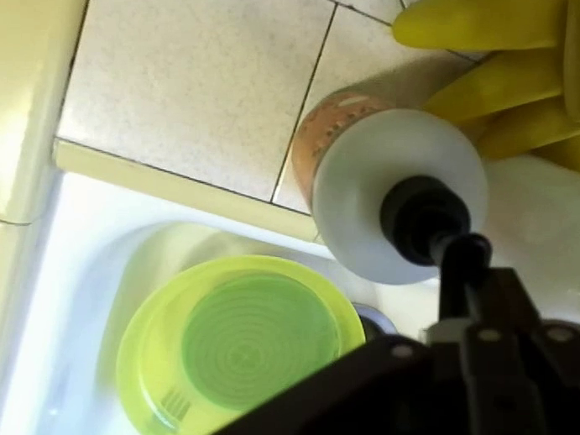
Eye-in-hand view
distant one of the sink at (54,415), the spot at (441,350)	The sink at (54,415).
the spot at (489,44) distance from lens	11 inches.
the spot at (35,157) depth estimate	12 inches.
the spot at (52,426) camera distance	17 inches.
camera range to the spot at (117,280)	18 inches.
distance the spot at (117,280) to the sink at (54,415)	4 inches.
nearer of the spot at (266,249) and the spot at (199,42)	The spot at (199,42).
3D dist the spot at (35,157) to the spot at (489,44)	9 inches.
